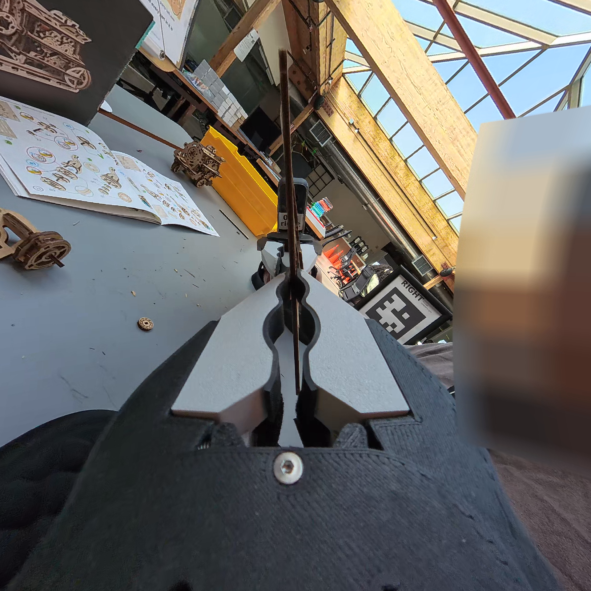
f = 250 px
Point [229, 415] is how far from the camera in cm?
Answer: about 6.4 centimeters
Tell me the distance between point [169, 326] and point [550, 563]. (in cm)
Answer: about 37.6 centimeters
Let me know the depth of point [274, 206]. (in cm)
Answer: about 66.4 centimeters
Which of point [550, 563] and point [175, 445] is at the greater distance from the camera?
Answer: point [550, 563]
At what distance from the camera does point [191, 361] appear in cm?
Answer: about 7.9 centimeters
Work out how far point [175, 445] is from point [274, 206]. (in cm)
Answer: about 66.7 centimeters
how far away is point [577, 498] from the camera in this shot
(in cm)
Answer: about 21.6 centimeters
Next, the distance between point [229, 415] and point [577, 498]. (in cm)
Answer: about 33.6 centimeters
